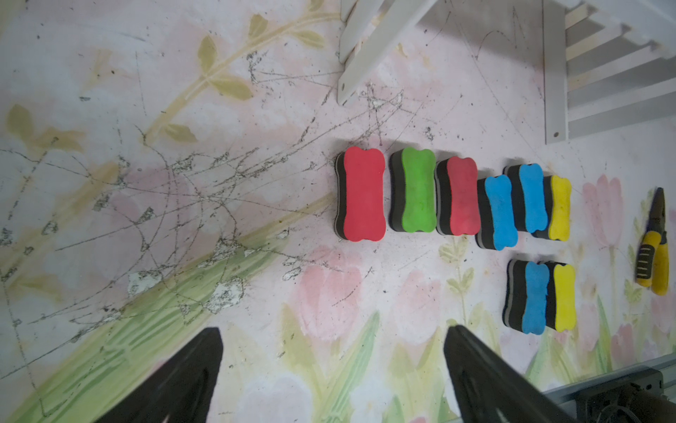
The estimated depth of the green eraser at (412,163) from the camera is 8.2 inches.
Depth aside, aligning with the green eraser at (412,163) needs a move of 2.7 inches to the right and 1.0 inches up.
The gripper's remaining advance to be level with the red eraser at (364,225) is 4.0 inches.
